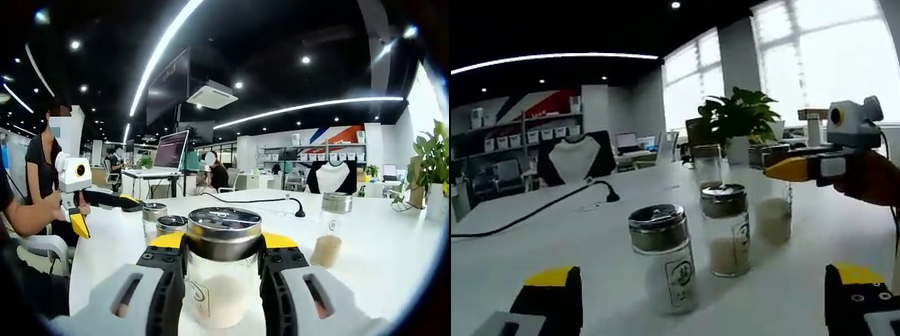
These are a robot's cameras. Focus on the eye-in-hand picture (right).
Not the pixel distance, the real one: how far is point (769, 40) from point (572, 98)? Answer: 4.1 m
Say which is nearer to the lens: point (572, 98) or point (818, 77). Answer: Point (818, 77)
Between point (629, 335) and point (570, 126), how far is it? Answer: 5.1 m
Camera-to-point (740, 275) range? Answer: 0.2 m
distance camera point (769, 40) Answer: 2.3 m
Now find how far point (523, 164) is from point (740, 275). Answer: 4.9 m
